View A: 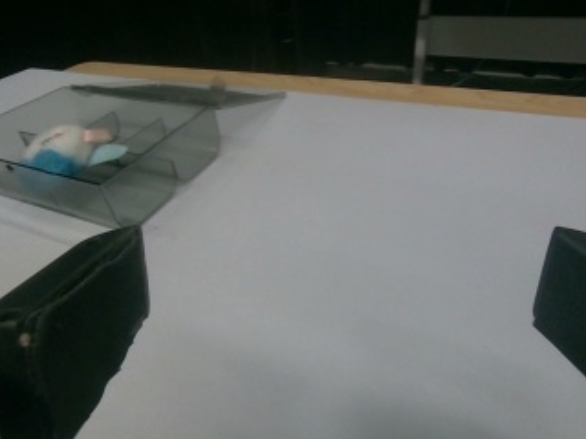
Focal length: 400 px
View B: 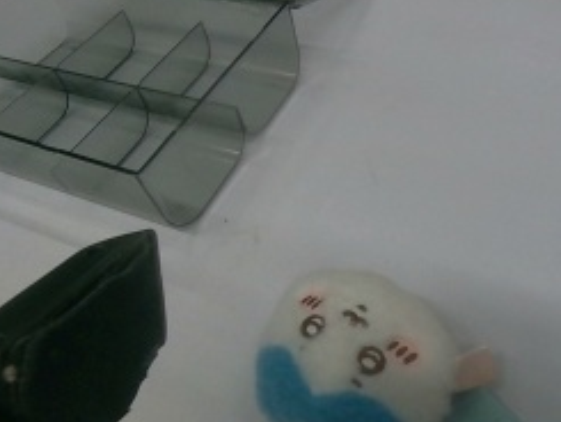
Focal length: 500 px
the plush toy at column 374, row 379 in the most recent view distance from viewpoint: 13.8cm
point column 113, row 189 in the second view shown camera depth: 22.2cm
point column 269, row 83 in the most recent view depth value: 25.6cm
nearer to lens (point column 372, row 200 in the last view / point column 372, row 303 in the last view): Point column 372, row 303 in the last view
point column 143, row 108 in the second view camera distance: 27.5cm
